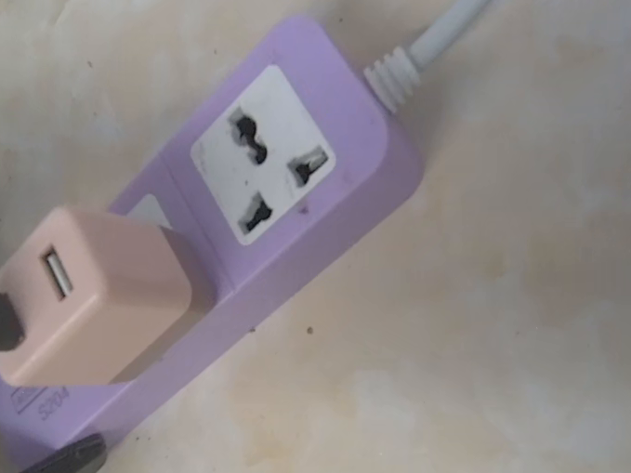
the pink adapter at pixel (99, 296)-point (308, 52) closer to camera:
the pink adapter at pixel (99, 296)
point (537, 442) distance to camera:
16.1 cm
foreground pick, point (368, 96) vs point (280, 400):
point (368, 96)
